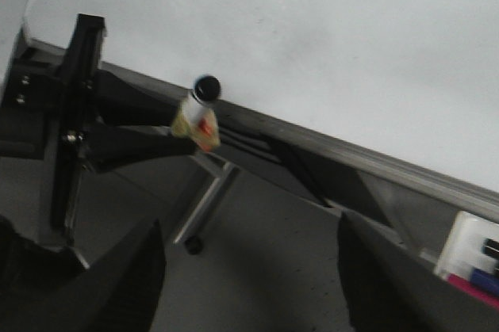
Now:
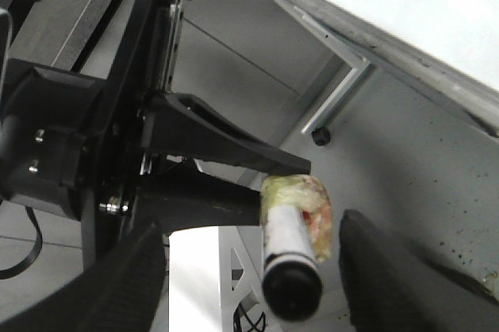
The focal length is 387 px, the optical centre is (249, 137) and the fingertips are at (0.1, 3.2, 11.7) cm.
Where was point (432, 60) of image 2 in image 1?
[265, 116]
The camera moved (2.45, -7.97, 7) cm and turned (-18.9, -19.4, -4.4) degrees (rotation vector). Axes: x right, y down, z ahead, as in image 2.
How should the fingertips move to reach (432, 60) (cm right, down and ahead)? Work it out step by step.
In image 1: (265, 116)
Lens distortion: small
With the camera's turn undone = (265, 116) rotated by (18.9, 19.4, 4.4) degrees = (419, -21)
Disparity in y = -21 - 60 = -81 px
Pixels from centre = -21 - 137 = -158 px
Depth = (focal length * move down - pixels from centre * move ahead) / disparity = (387 * (-7.97) - (-158) * 7) / (-81) = (-3084.39 - (-1106)) / (-81) = -1978.39 / (-81) = 24.4 cm
Right of the camera ≈ 11.3 cm
Down from the camera ≈ -4.8 cm
Offset = (right, down, depth) - fingertips = (11.3, -4.8, 24.4) - (0.1, 3.2, 11.7) = (11.2, -8.0, 12.7) cm
Is that point where the fingertips would close? no
